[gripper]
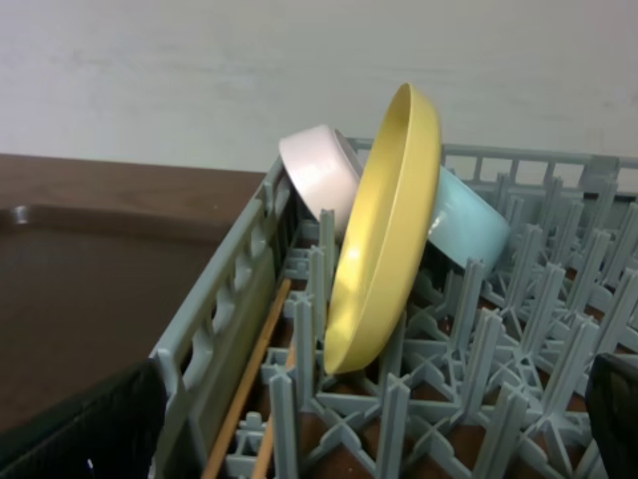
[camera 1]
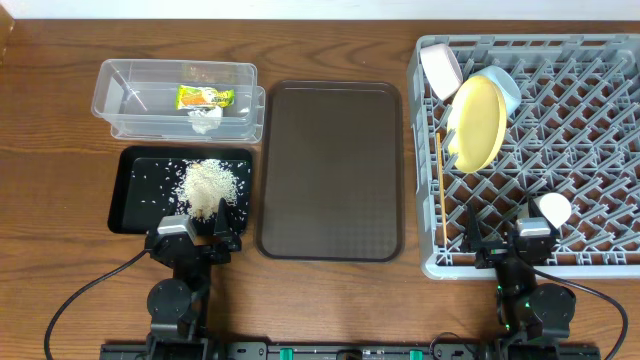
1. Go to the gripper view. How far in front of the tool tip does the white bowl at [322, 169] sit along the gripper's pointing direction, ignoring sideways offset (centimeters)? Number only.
28.3
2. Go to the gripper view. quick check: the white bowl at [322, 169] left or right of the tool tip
left
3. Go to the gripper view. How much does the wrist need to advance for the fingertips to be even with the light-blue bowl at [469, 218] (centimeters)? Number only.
22.6
